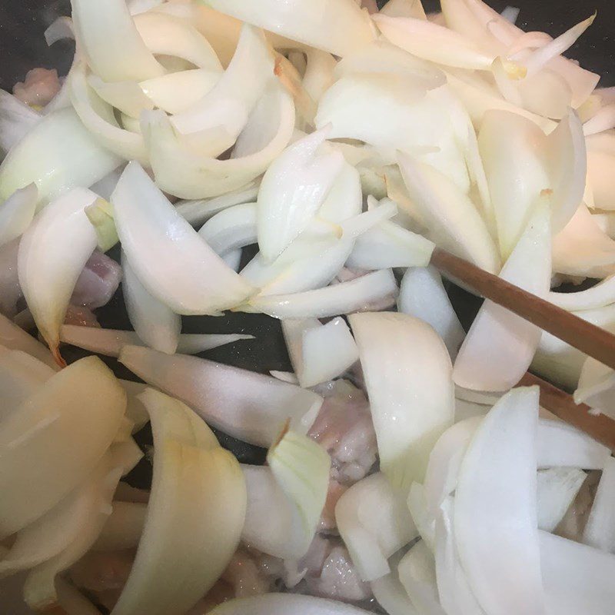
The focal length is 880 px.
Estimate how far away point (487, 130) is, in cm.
29.6
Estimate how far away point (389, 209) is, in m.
0.285
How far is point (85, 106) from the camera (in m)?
0.277
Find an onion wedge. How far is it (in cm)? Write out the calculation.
Position in the image: (227, 393)
Opposite edges: (119, 357), (311, 423)
Size in pixels = √((311 - 119)² + (423 - 357)²) = 203 px
Physical size ≈ 6.3 cm
Depth = focal length · physical size / size in pixels = 880 · 6.3 / 203 = 27.3 cm
